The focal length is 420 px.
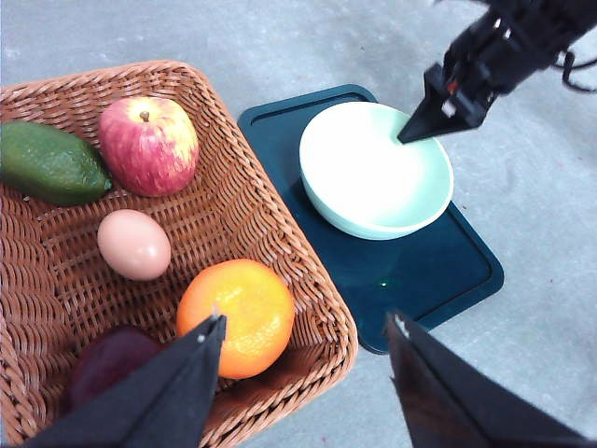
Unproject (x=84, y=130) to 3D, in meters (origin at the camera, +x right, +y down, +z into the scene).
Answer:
(-0.190, -0.078, 0.358)

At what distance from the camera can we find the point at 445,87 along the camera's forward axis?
35.8cm

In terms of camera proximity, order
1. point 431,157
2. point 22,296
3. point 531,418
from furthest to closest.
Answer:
point 431,157, point 22,296, point 531,418

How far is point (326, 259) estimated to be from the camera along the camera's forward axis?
0.376 m

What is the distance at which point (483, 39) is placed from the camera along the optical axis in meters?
0.328

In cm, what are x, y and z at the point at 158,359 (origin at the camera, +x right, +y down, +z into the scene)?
(-3.5, 3.1, 9.8)

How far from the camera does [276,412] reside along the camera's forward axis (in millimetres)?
247

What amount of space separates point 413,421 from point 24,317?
253 mm

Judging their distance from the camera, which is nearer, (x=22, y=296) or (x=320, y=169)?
(x=22, y=296)

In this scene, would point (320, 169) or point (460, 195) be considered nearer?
point (320, 169)

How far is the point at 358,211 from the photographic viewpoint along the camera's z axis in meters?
0.404

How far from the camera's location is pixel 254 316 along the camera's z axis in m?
0.264

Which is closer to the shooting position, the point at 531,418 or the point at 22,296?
the point at 531,418

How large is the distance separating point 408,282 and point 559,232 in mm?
197

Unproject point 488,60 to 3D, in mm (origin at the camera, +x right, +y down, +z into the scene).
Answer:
(138, -127, 330)

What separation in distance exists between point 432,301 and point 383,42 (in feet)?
1.158

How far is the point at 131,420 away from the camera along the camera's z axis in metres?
0.075

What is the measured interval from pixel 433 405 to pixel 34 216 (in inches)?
13.23

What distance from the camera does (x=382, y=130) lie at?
0.417 m

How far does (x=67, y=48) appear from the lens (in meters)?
0.432

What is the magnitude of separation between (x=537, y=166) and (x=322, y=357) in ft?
1.223

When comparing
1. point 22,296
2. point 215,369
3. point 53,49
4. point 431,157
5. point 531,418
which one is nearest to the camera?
point 531,418

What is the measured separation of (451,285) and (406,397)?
0.300m
